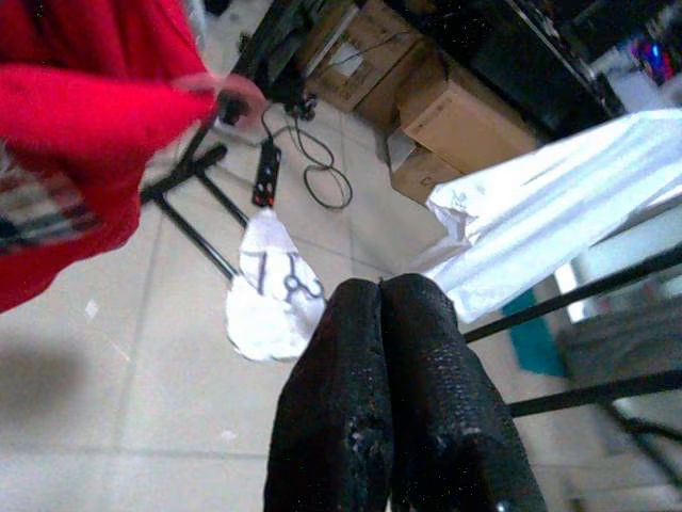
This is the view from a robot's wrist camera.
Input: please estimate depth for the spot at [280, 189]
Use a full sentence.
Output: The distance between the lens and the spot at [280, 189] is 1.211 meters.
Input: Depth of the spot at [18, 475] from the viewer? Use a full sentence.
Output: The spot at [18, 475] is at a depth of 0.638 meters.
Input: Need depth of the spot at [223, 426] from the camera. Use a full sentence.
Output: From the lens, the spot at [223, 426] is about 0.839 meters away.
